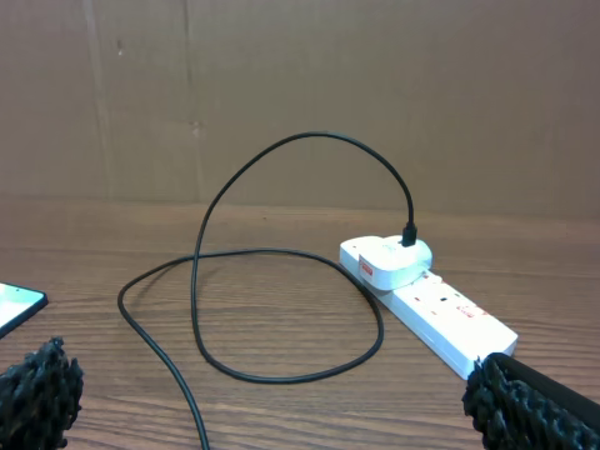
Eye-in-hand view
What's the distance to the spot at x=474, y=344 from the camera position?

333 millimetres

What's the distance to the spot at x=66, y=118 from the camera position?

595 millimetres

What's the distance to the spot at x=78, y=290 from the camera position?

421 millimetres

What's the distance to the spot at x=69, y=126 from the camera position?

601 millimetres

